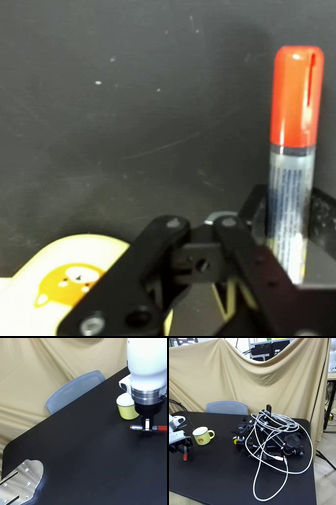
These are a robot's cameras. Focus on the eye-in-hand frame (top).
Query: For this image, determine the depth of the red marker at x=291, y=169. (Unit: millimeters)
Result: Close to 139 millimeters.
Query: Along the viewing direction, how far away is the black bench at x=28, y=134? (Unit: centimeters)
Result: About 19.4 centimeters.
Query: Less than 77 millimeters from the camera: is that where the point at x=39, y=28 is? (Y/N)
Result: N
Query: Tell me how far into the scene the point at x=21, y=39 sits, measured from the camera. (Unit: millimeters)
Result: 174 millimeters.
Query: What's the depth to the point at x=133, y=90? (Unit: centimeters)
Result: 17.2 centimeters or so.
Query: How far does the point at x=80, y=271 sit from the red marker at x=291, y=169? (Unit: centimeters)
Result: Roughly 10.5 centimeters.
